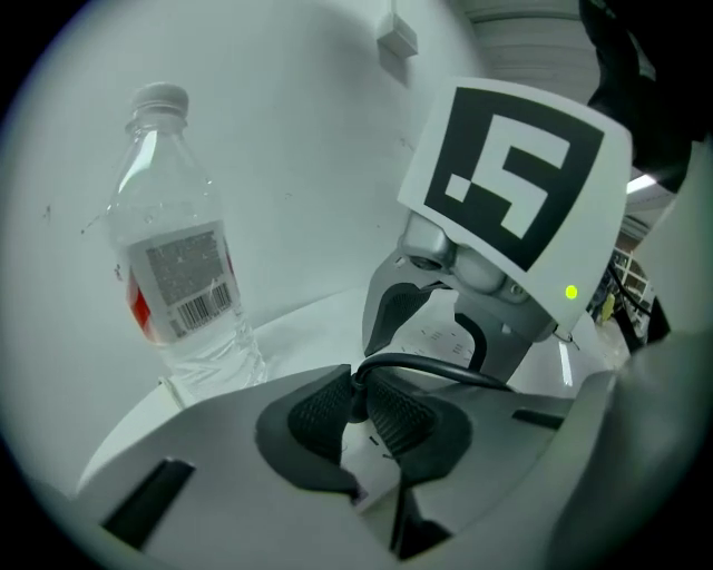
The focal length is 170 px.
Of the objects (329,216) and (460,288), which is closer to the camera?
(460,288)

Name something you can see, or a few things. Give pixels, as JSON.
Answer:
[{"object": "bendy black cord", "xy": [447, 371]}]

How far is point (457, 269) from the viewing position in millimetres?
76

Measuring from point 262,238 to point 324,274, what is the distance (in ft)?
0.387

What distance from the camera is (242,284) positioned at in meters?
0.198

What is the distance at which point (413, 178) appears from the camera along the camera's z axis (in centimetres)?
6.8

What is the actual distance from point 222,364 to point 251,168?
0.676 feet

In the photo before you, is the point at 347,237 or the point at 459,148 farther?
the point at 347,237

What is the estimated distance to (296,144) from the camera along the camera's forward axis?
176 millimetres

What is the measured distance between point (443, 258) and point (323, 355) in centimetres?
16.5

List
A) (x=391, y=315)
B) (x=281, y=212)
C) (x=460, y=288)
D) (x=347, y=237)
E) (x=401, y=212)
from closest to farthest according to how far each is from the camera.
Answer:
(x=460, y=288) < (x=391, y=315) < (x=281, y=212) < (x=347, y=237) < (x=401, y=212)

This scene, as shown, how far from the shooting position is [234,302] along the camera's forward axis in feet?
0.277

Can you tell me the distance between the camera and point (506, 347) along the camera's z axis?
6.9 cm

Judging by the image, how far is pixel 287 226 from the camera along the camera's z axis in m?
0.215

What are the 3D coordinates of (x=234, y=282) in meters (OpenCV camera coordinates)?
(-0.071, -0.002, 0.086)

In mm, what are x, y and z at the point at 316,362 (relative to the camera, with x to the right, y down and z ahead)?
(-44, 85, 173)

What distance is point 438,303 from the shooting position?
311mm

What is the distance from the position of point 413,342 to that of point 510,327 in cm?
11.9
